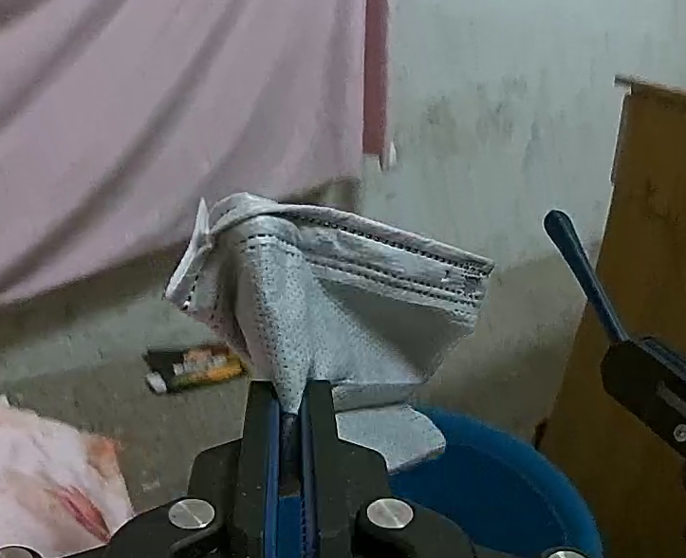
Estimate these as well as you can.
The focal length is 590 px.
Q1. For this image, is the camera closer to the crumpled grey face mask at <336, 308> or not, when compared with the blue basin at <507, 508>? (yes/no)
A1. yes

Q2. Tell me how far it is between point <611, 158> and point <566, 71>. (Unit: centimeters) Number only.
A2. 47.4

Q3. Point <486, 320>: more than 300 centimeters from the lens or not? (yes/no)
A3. no

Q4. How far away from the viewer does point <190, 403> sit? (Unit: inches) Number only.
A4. 43.7

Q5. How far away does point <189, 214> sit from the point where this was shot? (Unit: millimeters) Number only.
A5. 1067

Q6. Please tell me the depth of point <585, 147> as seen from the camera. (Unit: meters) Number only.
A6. 1.854

